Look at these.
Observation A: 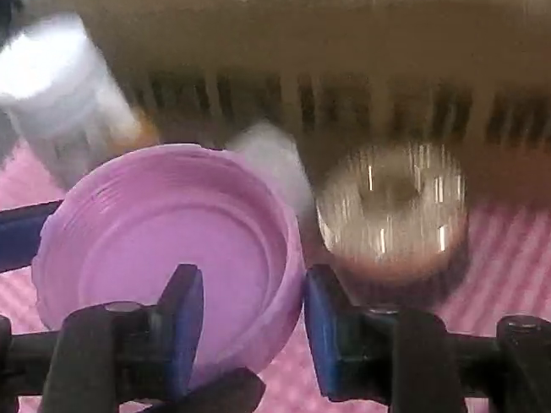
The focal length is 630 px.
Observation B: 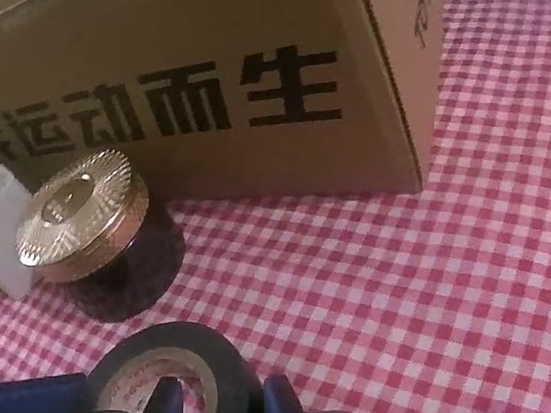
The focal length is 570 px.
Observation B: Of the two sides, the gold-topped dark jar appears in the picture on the left.
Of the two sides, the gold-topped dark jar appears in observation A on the right.
